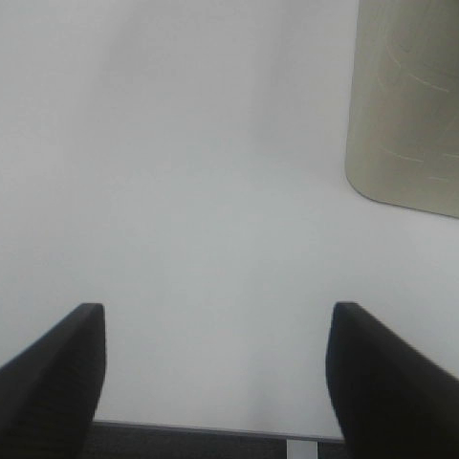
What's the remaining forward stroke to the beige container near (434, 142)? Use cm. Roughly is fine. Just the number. 20
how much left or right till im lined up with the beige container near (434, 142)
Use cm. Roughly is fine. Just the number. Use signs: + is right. 15
